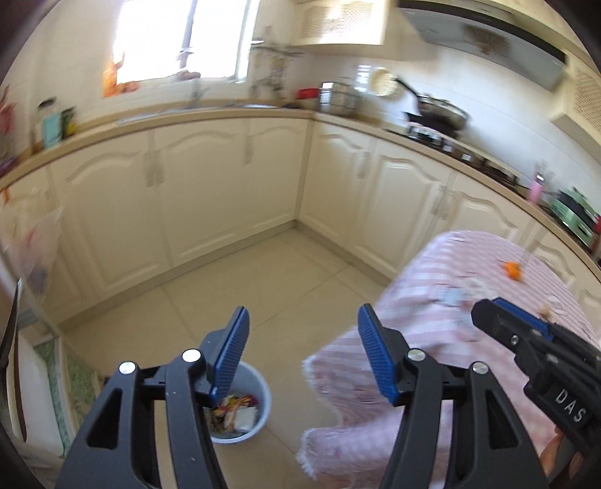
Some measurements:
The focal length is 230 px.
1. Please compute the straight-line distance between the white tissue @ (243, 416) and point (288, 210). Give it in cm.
118.4 centimeters.
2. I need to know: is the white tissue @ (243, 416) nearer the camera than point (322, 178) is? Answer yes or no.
Yes.
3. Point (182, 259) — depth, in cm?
104.8 centimeters.
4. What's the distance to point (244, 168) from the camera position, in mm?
1045 millimeters.
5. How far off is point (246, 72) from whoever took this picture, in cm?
121.6 centimeters.
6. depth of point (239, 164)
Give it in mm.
1009 millimeters.
